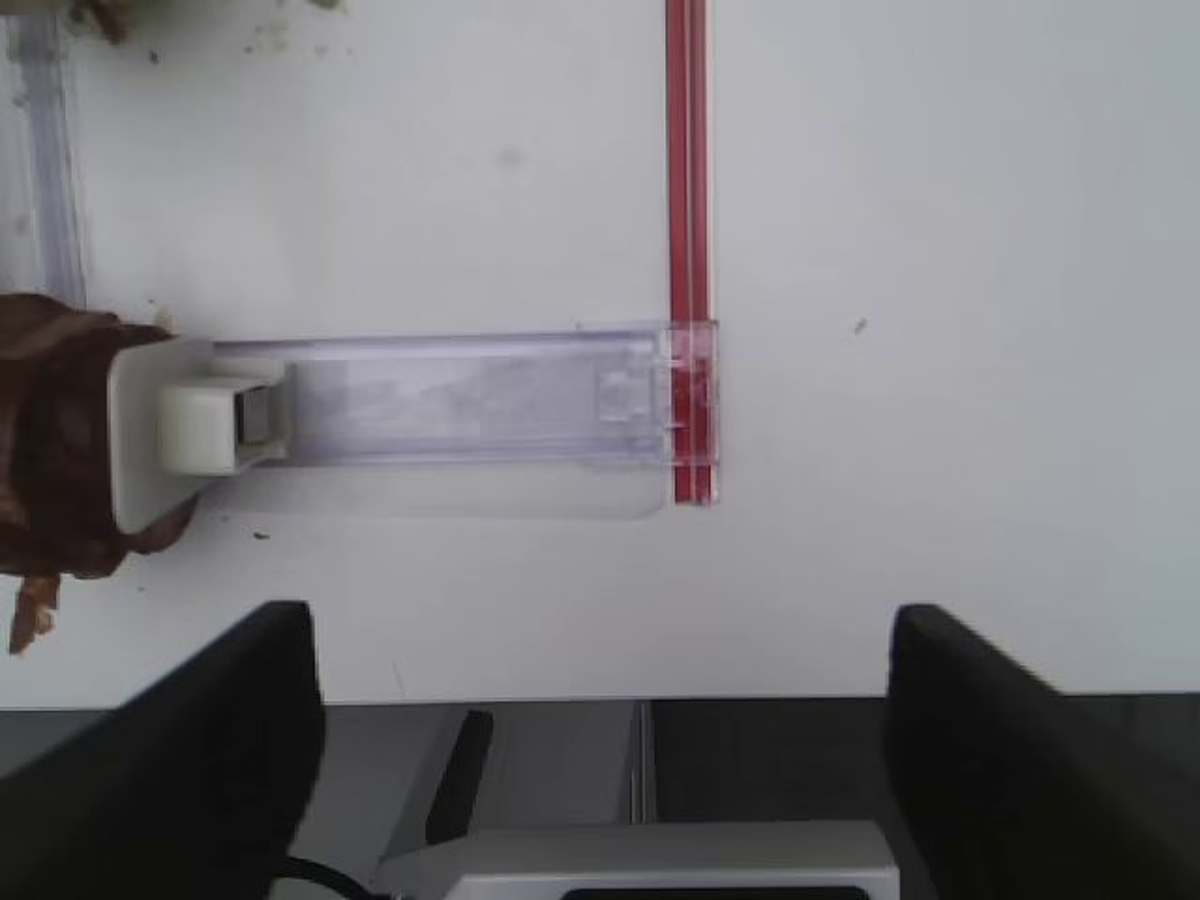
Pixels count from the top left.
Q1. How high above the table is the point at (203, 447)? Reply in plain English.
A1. It's 0.045 m up.

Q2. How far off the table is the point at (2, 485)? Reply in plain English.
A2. It's 0.069 m up.

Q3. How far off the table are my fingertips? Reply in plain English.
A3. The tips are 0.130 m up.

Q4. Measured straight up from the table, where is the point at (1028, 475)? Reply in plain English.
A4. Its height is 0.000 m.

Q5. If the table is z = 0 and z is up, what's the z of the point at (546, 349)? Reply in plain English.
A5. Its height is 0.000 m.

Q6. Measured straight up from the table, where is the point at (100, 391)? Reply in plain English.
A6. Its height is 0.060 m.

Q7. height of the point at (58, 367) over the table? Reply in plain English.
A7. It's 0.058 m up.

